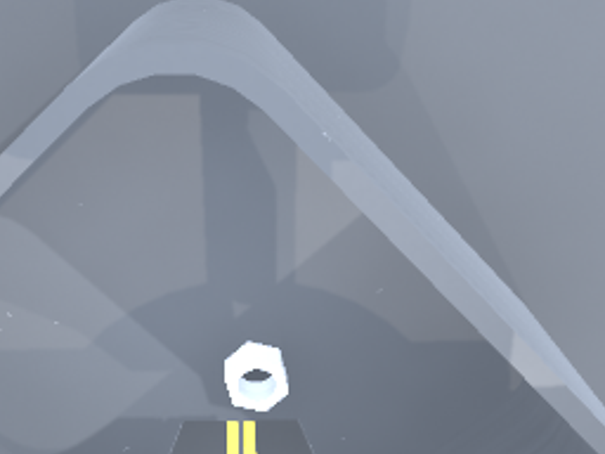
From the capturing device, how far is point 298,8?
3.84 inches

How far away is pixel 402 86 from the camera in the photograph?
0.104 metres

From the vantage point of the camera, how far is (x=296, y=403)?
123 mm

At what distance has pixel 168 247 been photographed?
108 mm
